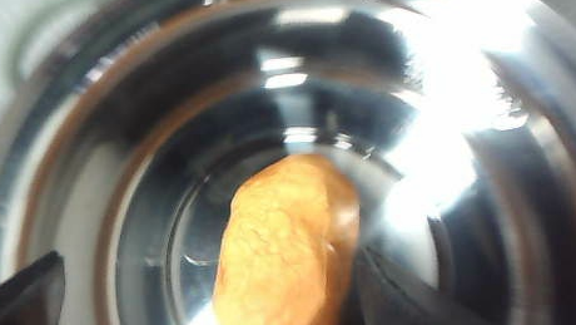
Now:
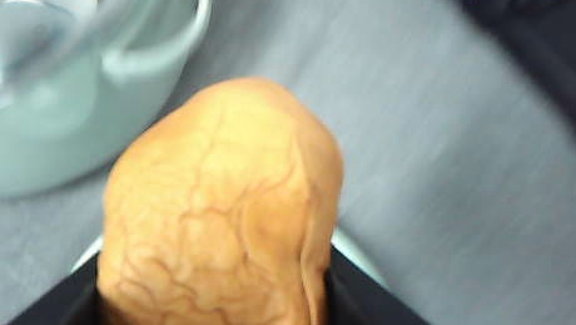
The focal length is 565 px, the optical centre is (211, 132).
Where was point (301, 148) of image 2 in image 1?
moved
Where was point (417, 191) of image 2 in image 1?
out of view
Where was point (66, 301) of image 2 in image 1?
on the gripper
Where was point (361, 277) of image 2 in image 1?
on the gripper
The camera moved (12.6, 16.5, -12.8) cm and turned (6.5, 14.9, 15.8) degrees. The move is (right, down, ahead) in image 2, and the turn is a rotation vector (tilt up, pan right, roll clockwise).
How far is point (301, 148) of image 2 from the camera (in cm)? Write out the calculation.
In image 1: it moved, so can't triangulate
Estimated depth: about 10.3 cm
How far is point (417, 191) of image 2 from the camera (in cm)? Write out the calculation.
In image 1: out of view, so can't triangulate
Estimated depth: about 35.9 cm
